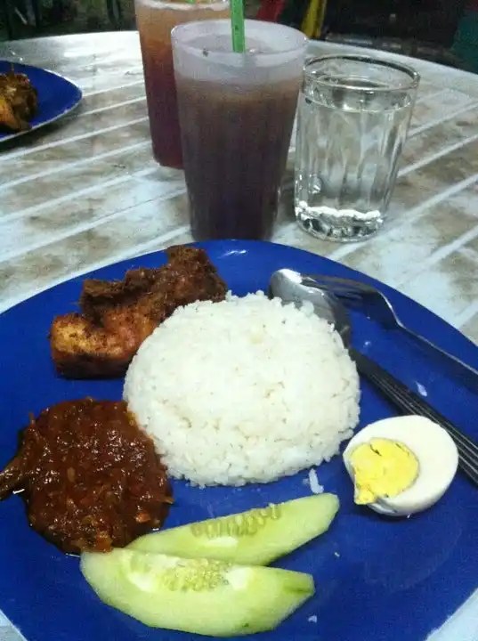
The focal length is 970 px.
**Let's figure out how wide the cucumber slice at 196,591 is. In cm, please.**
3 centimetres

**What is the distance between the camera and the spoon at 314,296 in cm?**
52 centimetres

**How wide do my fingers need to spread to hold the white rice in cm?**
11 centimetres

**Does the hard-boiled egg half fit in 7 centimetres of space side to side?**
Yep

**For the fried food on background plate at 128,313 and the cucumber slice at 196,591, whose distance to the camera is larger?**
The fried food on background plate

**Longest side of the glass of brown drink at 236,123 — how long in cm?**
12 centimetres

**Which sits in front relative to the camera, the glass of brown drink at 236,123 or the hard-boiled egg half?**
The hard-boiled egg half

